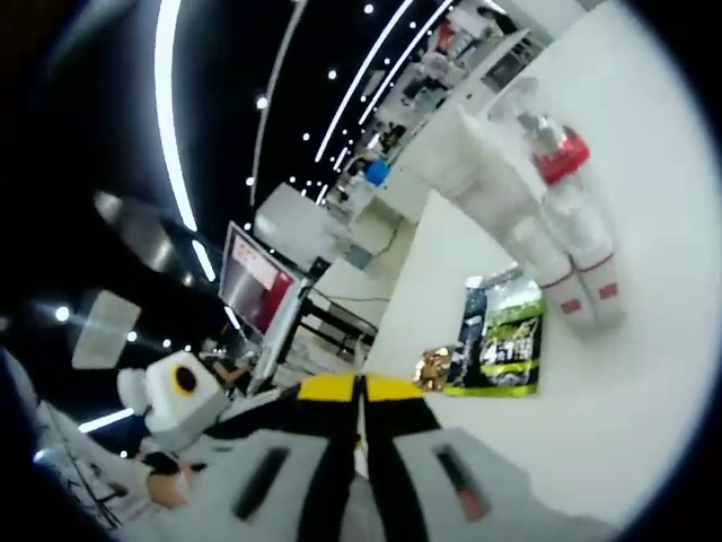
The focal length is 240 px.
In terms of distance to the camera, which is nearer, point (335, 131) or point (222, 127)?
point (222, 127)

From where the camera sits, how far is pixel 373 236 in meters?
3.66

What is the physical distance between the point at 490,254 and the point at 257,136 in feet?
12.64

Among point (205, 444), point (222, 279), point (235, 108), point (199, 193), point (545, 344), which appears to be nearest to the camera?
point (205, 444)

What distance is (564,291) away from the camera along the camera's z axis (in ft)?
0.34

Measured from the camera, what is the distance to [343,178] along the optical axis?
472.3 cm

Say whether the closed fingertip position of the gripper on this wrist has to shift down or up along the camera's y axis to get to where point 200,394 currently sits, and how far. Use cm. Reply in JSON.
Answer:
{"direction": "down", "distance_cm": 4.3}

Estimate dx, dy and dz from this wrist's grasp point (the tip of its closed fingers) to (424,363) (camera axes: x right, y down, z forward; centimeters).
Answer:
(7.4, 7.2, 17.0)

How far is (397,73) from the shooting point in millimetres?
3681

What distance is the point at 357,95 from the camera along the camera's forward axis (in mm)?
4143

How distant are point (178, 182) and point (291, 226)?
2.56 metres

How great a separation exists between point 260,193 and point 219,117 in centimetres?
223.3

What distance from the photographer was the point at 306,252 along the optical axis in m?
4.39

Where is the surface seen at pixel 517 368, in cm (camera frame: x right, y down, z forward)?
(14.0, 8.9, 16.6)

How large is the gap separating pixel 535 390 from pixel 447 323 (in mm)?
175

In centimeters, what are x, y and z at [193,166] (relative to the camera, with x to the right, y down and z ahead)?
(-220.1, -134.4, 228.9)

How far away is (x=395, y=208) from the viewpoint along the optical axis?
9.946 feet

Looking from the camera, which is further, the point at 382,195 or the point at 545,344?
the point at 382,195

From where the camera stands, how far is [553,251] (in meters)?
0.10

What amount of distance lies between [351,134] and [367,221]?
8.405 ft

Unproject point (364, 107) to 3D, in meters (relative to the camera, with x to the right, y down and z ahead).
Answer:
(0.062, -3.549, 4.319)

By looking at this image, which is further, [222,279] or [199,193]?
[199,193]

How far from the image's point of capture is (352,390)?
0.10 m

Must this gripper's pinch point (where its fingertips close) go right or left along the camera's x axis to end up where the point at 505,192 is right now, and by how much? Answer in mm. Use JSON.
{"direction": "right", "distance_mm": 74}

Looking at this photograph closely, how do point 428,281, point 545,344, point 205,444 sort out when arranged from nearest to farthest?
point 205,444
point 545,344
point 428,281

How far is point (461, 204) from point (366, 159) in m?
4.91

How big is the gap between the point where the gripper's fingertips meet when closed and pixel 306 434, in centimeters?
7.4
